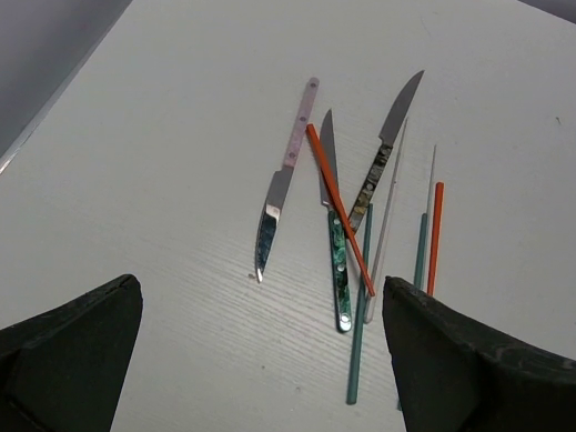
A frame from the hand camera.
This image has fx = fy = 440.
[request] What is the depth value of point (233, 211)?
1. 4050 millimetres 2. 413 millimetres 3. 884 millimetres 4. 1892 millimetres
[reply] 2
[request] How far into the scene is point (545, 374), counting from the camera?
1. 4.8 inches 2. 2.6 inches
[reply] 2
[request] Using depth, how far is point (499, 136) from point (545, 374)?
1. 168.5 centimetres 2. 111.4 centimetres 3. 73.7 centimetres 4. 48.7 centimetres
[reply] 4
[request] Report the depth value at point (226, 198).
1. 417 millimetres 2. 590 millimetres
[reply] 1
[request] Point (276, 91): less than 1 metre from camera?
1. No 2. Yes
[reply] 2
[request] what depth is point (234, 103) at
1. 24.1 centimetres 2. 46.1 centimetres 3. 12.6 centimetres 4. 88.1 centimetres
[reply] 2
